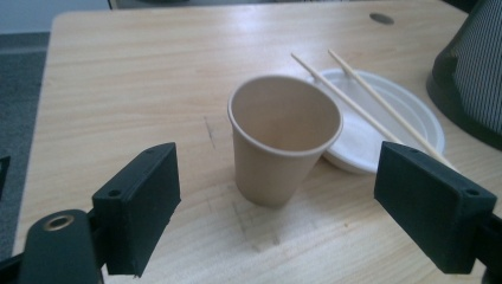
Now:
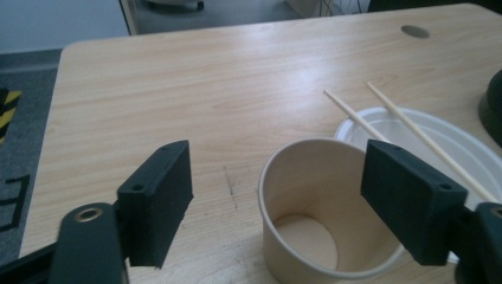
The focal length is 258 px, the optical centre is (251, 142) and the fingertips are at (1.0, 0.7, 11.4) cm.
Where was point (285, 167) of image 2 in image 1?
[251, 100]
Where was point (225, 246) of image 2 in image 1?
[204, 174]
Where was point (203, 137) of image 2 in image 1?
[186, 94]
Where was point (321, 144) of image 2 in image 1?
[281, 81]
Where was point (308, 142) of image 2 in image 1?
[270, 78]
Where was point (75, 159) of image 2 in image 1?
[71, 107]
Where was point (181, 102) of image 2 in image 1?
[167, 66]
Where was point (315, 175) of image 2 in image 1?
[278, 111]
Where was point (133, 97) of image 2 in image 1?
[123, 60]
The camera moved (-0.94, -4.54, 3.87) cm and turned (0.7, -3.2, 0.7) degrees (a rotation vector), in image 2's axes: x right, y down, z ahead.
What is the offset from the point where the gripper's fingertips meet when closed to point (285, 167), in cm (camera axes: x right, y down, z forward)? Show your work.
Match in image 1: (251, 100)
Lens distortion: small
With the camera's turn undone = (251, 100) rotated by (-0.7, 3.2, -0.7) degrees = (265, 103)
Parallax in y = 103 - 167 = -64 px
Pixels from centre = 103 - 142 = -39 px
Depth = (focal length · move down - pixels from centre · move ahead) / parallax = (258 · (-4.54) - (-39) · 3.87) / (-64) = (-1171.32 - (-150.93)) / (-64) = -1020.39 / (-64) = 15.9 cm
Right of the camera = (x - centre x) · depth / focal length = (285 - 251) · 15.9 / 258 = 2.1 cm
Down from the camera = (y - centre y) · depth / focal length = (167 - 142) · 15.9 / 258 = 1.5 cm
From the fingertips = (right, down, depth) - fingertips = (2.1, 1.5, 15.9) - (1.0, 0.7, 11.4) = (1.1, 0.8, 4.5) cm
Is that point where the fingertips would close? no
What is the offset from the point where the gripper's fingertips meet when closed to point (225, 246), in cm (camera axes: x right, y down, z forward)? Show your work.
Match in image 1: (204, 174)
Lens distortion: small
With the camera's turn undone = (204, 174) rotated by (-0.7, 3.2, -0.7) degrees = (219, 177)
Parallax in y = 177 - 246 = -69 px
Pixels from centre = 177 - 142 = 35 px
Depth = (focal length · move down - pixels from centre · move ahead) / parallax = (258 · (-4.54) - 35 · 3.87) / (-69) = (-1171.32 - 135.45) / (-69) = -1306.77 / (-69) = 18.9 cm
Right of the camera = (x - centre x) · depth / focal length = (225 - 251) · 18.9 / 258 = -1.9 cm
Down from the camera = (y - centre y) · depth / focal length = (246 - 142) · 18.9 / 258 = 7.6 cm
From the fingertips = (right, down, depth) - fingertips = (-1.9, 7.6, 18.9) - (1.0, 0.7, 11.4) = (-2.9, 6.9, 7.5) cm
Is that point where the fingertips would close? no
